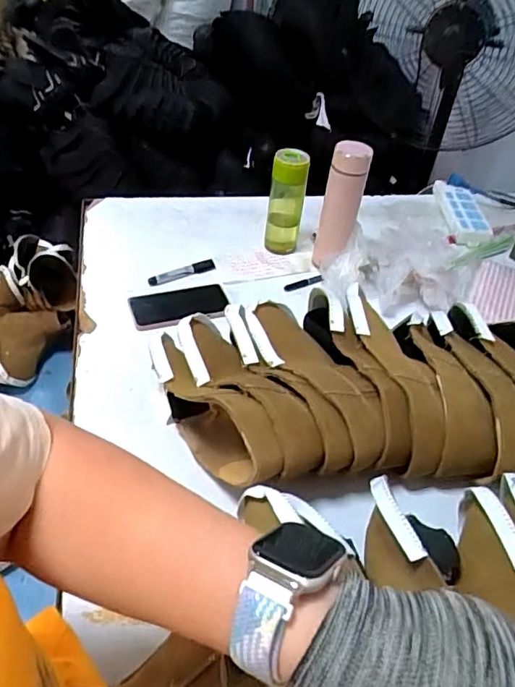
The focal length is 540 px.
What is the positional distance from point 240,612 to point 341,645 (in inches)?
1.82

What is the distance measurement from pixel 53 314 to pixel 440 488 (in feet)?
4.798

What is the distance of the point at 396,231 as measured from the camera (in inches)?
42.34

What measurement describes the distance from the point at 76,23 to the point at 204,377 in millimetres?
2168

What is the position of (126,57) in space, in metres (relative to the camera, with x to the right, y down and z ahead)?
(-0.481, -1.049, 1.977)

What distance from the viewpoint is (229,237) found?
1118 millimetres

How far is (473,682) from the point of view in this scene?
0.222m

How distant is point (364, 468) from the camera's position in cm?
66.1

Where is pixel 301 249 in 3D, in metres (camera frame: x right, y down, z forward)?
(0.092, -0.195, 1.114)

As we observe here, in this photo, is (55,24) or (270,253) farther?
(55,24)

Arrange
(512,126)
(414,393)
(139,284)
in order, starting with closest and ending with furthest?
(414,393) → (139,284) → (512,126)

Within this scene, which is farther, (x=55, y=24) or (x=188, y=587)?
(x=55, y=24)

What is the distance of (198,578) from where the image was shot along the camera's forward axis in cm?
26.4

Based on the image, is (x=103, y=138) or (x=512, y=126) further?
(x=103, y=138)

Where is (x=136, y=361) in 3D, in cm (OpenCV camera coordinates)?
(-18.1, 2.8, 80.6)

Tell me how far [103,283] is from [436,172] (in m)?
1.258

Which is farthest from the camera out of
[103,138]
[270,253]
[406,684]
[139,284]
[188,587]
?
[103,138]

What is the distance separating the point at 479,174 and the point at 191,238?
1026 millimetres

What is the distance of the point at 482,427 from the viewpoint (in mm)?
672

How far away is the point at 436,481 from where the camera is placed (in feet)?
2.315

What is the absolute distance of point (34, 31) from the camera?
2.346 metres

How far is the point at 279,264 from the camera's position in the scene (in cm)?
106.8

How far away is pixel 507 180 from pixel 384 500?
1.354 metres
